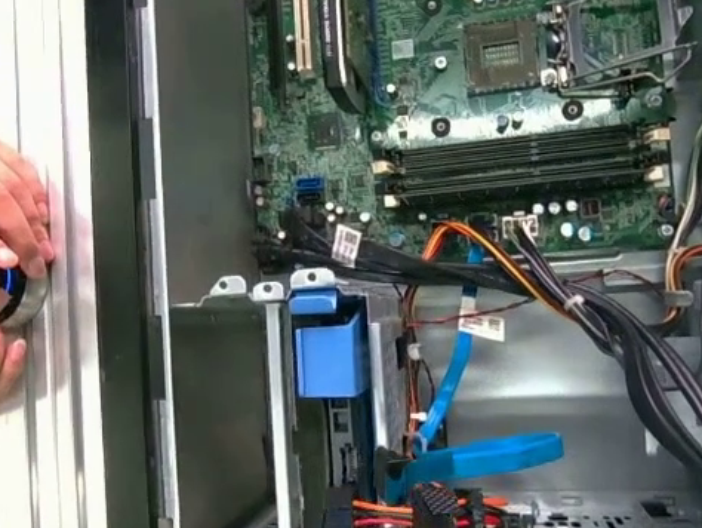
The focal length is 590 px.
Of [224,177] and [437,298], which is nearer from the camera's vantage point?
[224,177]

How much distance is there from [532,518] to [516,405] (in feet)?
0.212

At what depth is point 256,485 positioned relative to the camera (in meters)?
0.341

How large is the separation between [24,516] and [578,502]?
1.280 ft

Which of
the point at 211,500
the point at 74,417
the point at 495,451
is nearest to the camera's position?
the point at 495,451

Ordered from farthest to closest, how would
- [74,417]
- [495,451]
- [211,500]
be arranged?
1. [74,417]
2. [211,500]
3. [495,451]

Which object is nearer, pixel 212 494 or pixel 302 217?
pixel 212 494

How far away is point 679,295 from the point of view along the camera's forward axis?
29.4 centimetres

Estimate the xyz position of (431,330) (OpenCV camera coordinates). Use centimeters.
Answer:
(5.0, 4.1, 36.1)

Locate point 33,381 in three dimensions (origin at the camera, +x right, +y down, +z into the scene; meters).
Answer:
(-0.238, 0.088, 0.433)

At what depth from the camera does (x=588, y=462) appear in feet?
1.118

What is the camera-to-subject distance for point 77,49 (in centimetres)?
44.2

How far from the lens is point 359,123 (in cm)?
36.8

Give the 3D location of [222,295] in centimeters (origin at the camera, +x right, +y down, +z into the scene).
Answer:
(-5.0, 1.3, 22.9)

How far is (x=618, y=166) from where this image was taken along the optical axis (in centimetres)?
32.2

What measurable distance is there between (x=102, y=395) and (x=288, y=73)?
0.788ft

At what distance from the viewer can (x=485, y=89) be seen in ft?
1.150

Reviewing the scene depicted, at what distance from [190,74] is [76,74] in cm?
21.3

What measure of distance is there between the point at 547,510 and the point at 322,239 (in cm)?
20.5

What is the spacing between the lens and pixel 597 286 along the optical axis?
337mm

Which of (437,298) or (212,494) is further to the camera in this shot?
(437,298)

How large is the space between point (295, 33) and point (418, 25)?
0.251ft

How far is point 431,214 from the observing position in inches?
13.80
